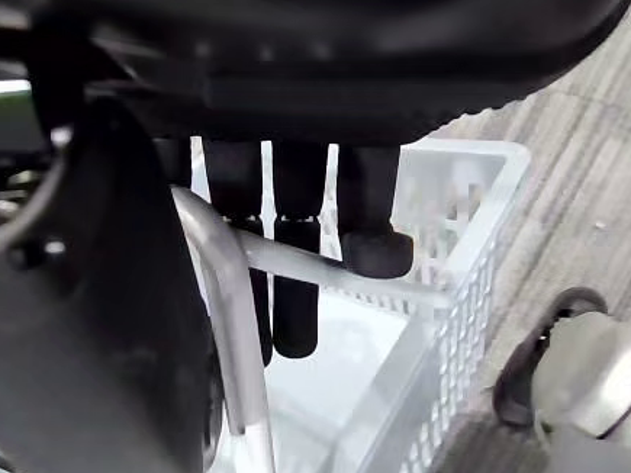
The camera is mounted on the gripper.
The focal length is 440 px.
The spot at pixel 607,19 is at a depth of 0.059 metres.
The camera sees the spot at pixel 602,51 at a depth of 0.573 metres.
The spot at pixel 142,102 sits 0.060 metres from the camera.
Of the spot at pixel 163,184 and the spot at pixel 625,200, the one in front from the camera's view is the spot at pixel 163,184.
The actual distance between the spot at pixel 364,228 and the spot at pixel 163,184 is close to 0.070 metres.
